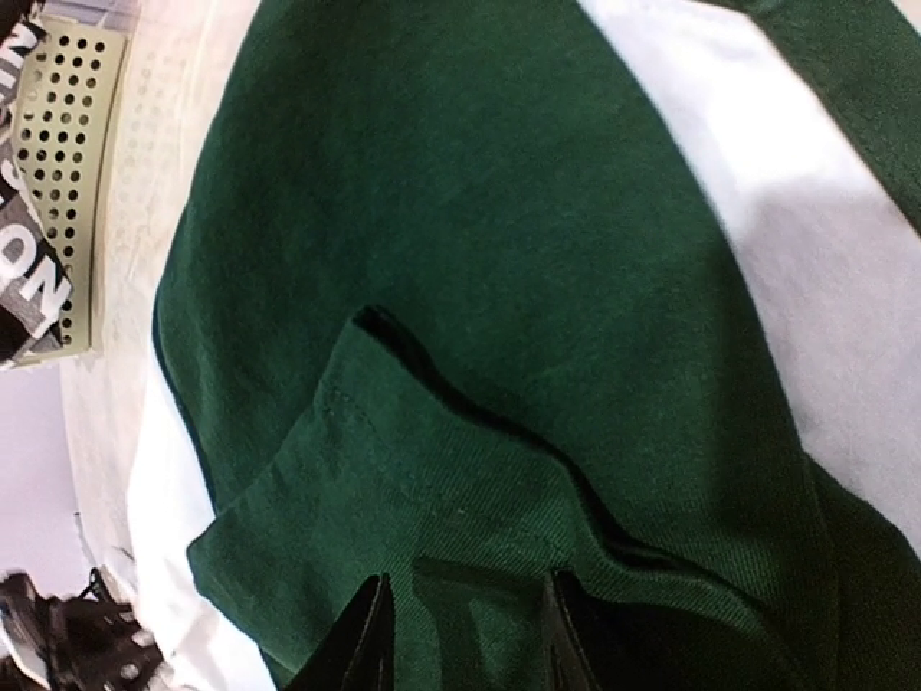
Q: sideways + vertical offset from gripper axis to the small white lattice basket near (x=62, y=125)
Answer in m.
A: Left 0.299 metres, then up 0.128 metres
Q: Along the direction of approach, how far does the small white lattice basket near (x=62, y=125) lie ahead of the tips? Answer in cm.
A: Approximately 24.0 centimetres
